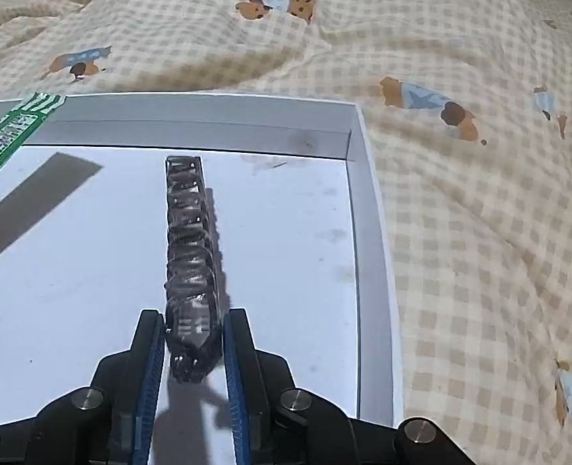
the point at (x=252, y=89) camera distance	0.29 metres.
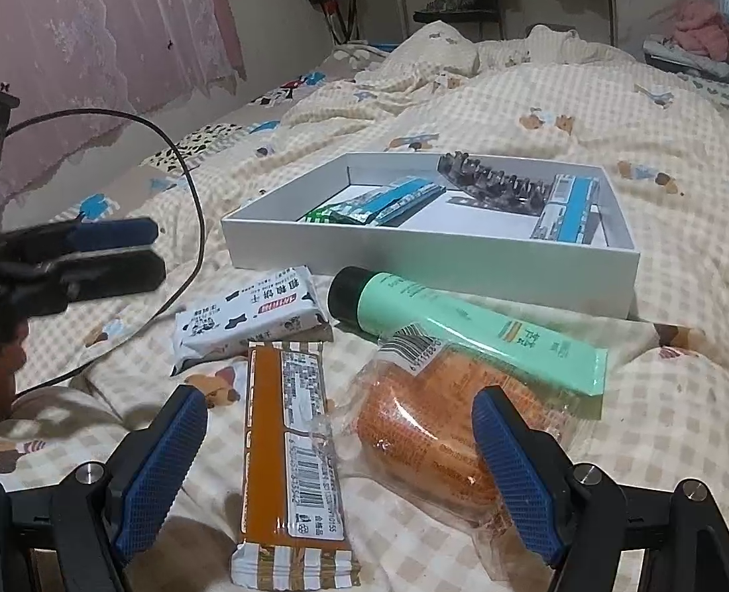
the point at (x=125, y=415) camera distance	0.16 metres.
